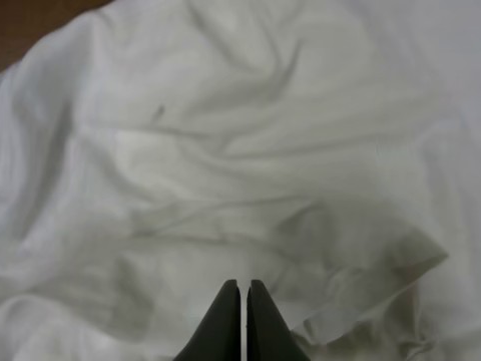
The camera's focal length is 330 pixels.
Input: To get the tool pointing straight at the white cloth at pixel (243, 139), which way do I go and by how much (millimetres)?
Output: 1 mm to the left and 20 mm up
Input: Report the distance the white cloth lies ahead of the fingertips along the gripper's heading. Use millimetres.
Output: about 81 mm
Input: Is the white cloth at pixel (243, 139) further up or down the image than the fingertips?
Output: up
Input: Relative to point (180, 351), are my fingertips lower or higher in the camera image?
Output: higher
